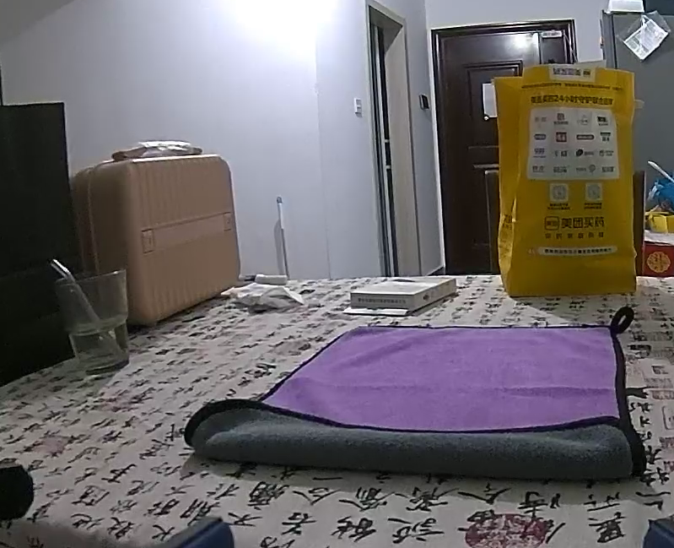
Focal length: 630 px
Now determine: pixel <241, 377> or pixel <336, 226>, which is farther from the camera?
pixel <336, 226>

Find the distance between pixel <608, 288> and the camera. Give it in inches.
about 30.9 inches

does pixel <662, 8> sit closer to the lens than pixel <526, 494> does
nope

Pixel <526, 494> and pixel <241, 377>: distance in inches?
about 12.9 inches

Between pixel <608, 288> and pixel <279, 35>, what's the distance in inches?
about 112.0 inches

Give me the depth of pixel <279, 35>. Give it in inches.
about 126.5 inches

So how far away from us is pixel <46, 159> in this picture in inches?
about 28.1 inches

